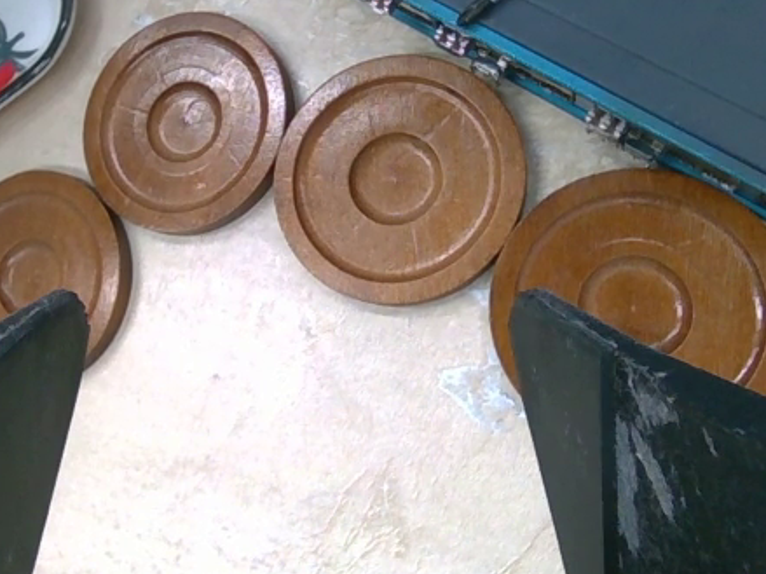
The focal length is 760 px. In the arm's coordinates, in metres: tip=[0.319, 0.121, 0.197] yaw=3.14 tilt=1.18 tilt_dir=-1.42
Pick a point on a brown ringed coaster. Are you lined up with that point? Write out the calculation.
Brown ringed coaster: pixel (402, 164)
Where the gripper would land if it went straight down: (455, 365)
Offset right in the picture ≈ -0.017 m
Offset up in the picture ≈ 0.085 m
Picture right, in the arm's axes = (cos(yaw), sin(yaw)) = (cos(3.14), sin(3.14)) = (-1.000, 0.002)
Picture up, in the arm's axes = (-sin(yaw), cos(yaw)) = (-0.002, -1.000)
Move = offset right * picture right + offset up * picture up = -0.017 * (-1.000, 0.002) + 0.085 * (-0.002, -1.000) = (0.017, -0.085) m
New position = tip + move = (0.319, 0.121) + (0.017, -0.085) = (0.336, 0.036) m
Length of the move = sqrt(0.017^2 + (-0.085)^2) = 0.087 m
Lined up (within 0.02 m)? 0.087 >= 0.02, so no
